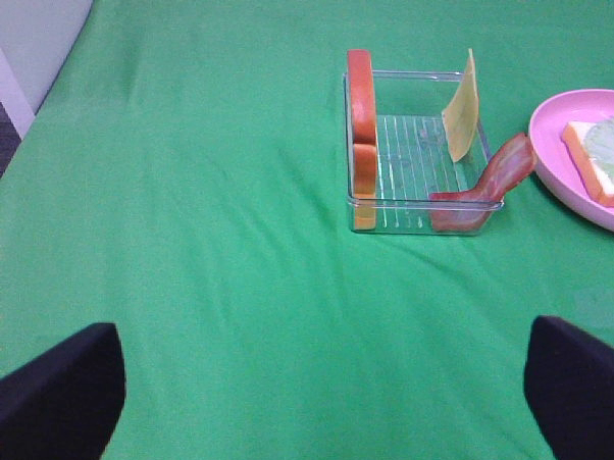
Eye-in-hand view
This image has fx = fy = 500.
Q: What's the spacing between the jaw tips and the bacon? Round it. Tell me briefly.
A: Distance from the fingertips to the bacon: 34 cm.
